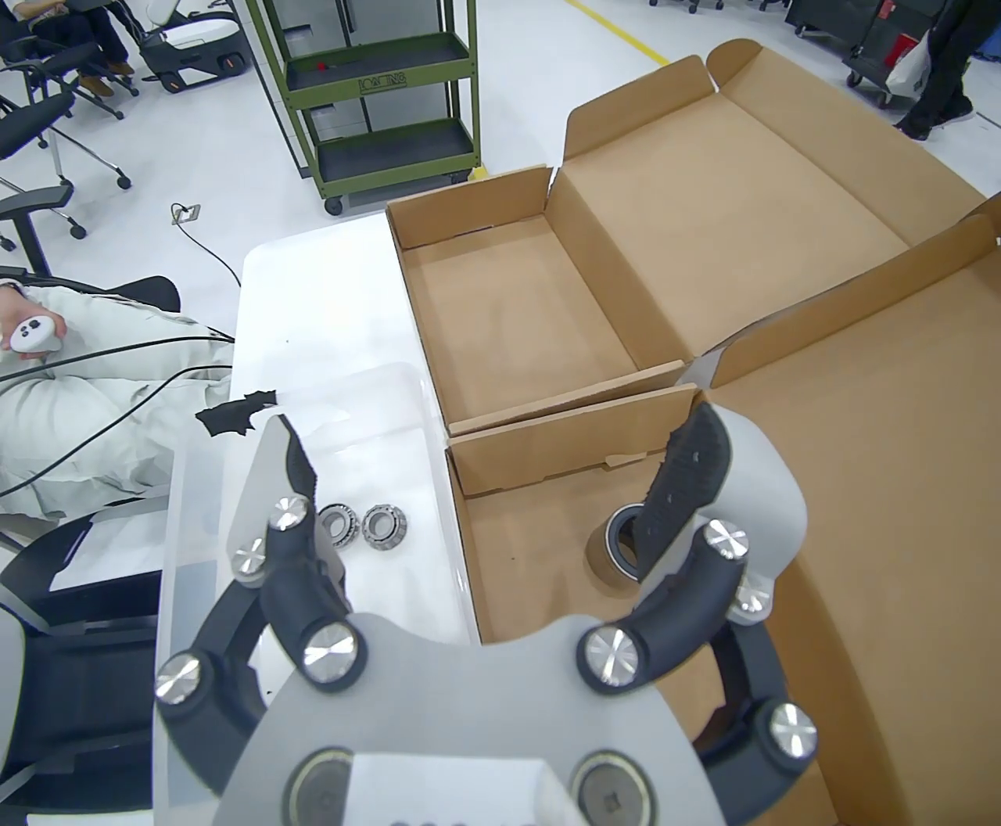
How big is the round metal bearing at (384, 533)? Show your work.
Actual size ≈ 3.8 cm
Endpoints: (384, 504), (384, 550)
Apparent size = 550 - 504 = 46 px
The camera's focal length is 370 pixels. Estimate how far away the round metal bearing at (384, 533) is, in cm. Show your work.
Depth = focal length · actual size / apparent size = 370 · 3.8 / 46 = 30.6 cm
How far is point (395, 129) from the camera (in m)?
1.520
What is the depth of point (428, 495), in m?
0.338
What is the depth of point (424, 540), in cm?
32.0
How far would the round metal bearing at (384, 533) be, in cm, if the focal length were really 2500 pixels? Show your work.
Depth = focal length · actual size / apparent size = 2500 · 3.8 / 46 = 206.5 cm
